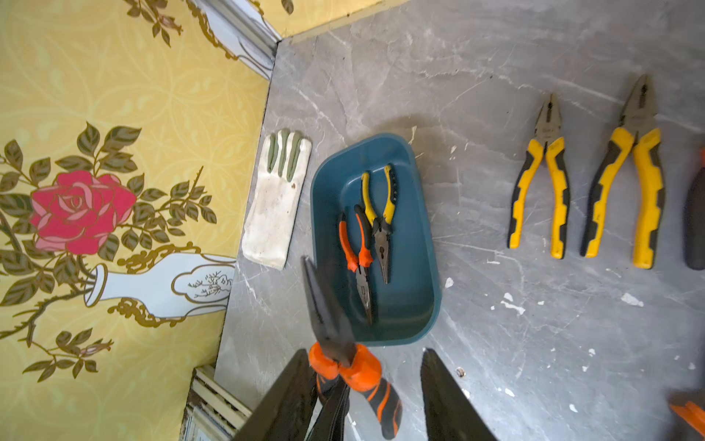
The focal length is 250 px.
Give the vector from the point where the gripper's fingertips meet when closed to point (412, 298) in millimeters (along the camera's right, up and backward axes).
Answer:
(71, -45, -237)

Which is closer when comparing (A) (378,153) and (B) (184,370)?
(A) (378,153)

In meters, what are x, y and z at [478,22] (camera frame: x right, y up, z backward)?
(0.169, 0.265, -0.353)

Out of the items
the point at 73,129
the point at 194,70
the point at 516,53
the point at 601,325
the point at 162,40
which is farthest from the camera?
the point at 194,70

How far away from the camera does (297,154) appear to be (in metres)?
0.474

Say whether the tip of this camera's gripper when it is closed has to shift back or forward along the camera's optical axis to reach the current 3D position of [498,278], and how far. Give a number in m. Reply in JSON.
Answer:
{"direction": "forward", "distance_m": 0.196}

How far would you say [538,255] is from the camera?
276 millimetres

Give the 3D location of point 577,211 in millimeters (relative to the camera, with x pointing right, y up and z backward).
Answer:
(233, 10, -265)

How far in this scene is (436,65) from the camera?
1.226ft

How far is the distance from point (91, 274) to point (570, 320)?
677mm

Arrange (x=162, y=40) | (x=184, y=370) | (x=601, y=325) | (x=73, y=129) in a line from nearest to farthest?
1. (x=601, y=325)
2. (x=73, y=129)
3. (x=162, y=40)
4. (x=184, y=370)

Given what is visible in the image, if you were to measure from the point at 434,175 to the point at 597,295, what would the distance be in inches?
8.32

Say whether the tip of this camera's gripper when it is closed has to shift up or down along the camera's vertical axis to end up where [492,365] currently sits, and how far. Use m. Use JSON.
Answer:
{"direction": "down", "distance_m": 0.101}

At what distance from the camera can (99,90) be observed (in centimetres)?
38.9

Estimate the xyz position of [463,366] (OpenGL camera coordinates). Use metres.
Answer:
(0.124, -0.160, -0.294)

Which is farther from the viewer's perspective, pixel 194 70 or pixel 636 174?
pixel 194 70

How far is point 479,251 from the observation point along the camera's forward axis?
30.5 centimetres

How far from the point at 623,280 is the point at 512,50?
28.1cm

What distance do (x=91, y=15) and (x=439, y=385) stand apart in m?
0.620

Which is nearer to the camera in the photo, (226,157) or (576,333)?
(576,333)

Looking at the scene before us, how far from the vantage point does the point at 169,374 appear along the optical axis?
0.512 metres

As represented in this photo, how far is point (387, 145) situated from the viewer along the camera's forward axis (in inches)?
13.54

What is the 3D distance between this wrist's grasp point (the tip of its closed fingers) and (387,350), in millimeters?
275

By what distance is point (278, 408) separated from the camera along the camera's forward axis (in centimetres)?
6.8

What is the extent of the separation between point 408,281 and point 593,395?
0.669 feet

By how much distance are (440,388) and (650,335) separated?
29.2cm

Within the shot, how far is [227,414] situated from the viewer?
0.467m
